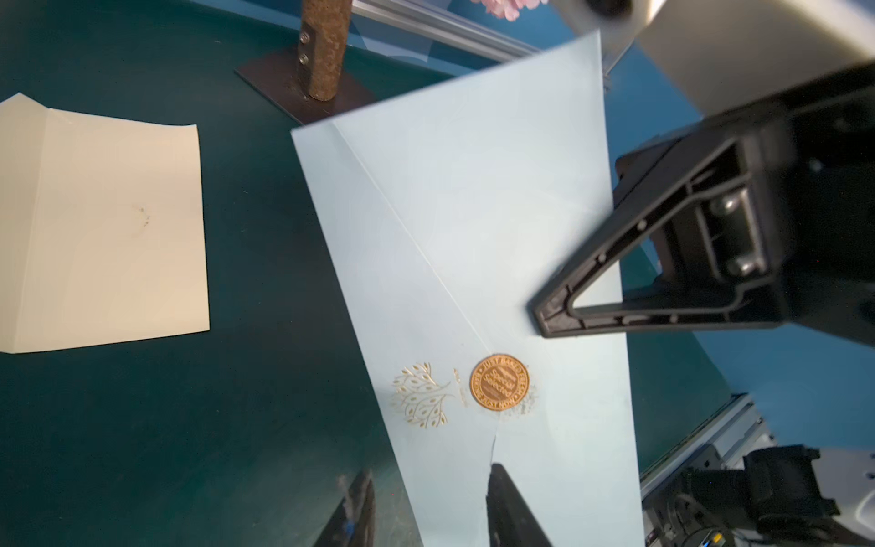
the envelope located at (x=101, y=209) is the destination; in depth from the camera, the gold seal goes farther
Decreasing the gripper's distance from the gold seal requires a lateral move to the right.
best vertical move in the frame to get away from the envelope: down
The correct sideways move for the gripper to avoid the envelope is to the right.
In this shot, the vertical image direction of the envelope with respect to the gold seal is up.
